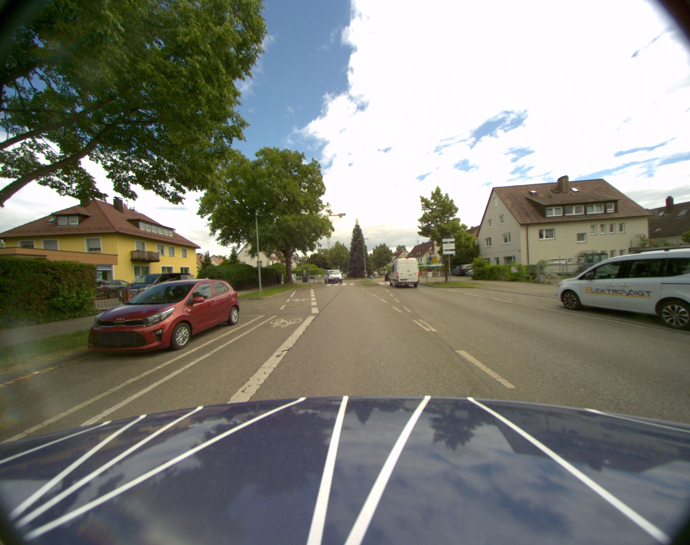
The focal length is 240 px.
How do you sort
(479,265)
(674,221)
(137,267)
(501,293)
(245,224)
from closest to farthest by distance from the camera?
(501,293), (245,224), (479,265), (137,267), (674,221)

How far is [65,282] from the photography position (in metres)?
8.36

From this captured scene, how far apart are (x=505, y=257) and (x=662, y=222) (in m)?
22.4

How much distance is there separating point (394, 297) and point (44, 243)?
35431mm

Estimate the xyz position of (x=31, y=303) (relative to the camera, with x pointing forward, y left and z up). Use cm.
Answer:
(745, 969, -87)

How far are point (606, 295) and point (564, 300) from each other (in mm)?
1462

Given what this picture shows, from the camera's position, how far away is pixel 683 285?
530cm

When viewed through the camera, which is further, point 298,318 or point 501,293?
point 501,293

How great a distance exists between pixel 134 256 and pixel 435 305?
31930 mm

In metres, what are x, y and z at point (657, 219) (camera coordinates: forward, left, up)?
(34.61, -44.40, 7.91)

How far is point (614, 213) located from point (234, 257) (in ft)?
170

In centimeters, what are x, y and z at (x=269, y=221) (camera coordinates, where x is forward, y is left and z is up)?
(2279, 720, 503)

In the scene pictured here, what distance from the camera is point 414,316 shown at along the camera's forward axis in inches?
351

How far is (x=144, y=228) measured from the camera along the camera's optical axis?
30164 mm

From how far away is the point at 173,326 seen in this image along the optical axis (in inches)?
198

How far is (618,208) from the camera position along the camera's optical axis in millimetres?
29388

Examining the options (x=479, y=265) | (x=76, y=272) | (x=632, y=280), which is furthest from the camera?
(x=479, y=265)

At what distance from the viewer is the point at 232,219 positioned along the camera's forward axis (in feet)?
70.3

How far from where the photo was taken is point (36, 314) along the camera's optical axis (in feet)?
25.0

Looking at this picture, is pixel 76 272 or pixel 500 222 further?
pixel 500 222

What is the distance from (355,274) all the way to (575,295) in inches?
1652

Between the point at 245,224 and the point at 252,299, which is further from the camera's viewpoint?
the point at 245,224

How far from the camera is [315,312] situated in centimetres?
1038
